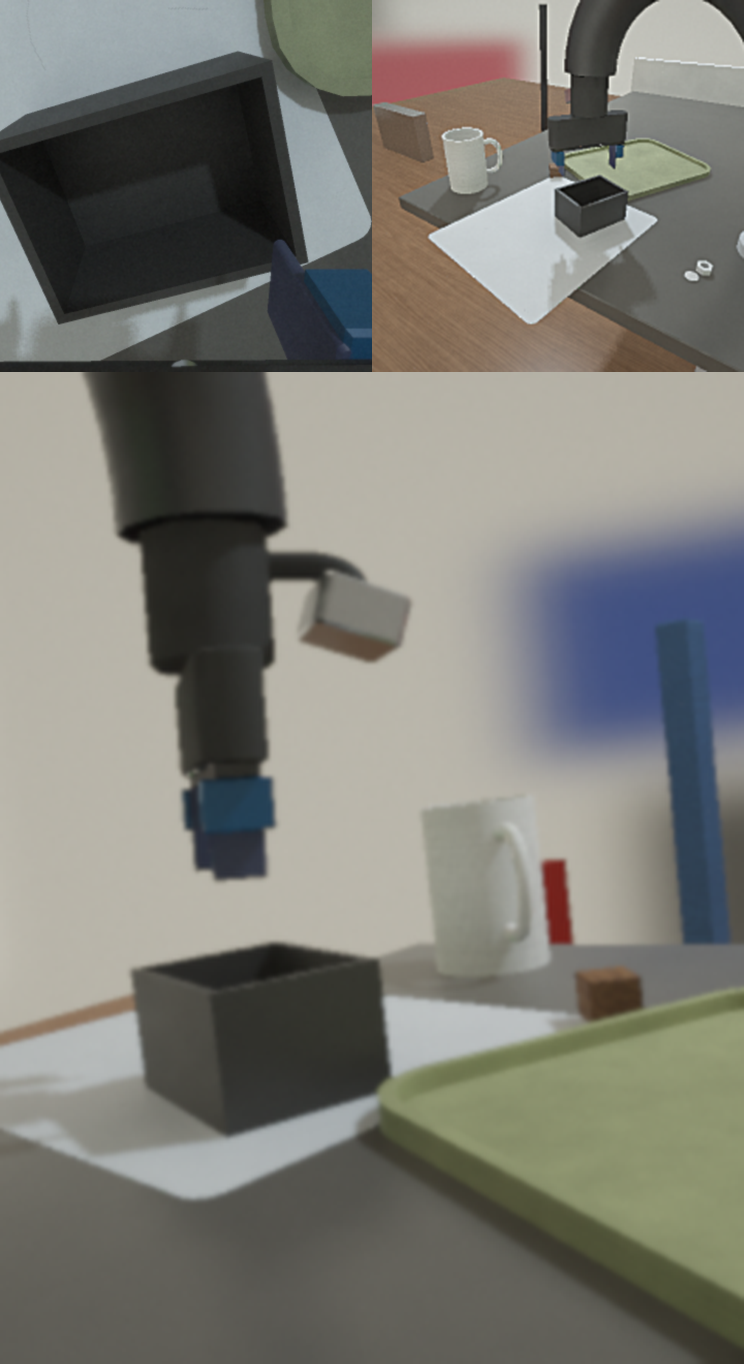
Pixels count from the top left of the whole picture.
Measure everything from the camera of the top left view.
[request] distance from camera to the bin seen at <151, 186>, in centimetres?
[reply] Roughly 20.6 centimetres from the viewpoint.
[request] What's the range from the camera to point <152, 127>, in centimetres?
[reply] Its depth is about 19.5 centimetres.
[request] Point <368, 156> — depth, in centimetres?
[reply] The depth is 21.2 centimetres.
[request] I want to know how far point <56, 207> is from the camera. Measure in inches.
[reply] That's 7.4 inches.
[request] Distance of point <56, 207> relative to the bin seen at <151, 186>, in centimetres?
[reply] Straight line: 4.8 centimetres.
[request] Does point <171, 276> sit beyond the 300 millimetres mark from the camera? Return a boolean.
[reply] False
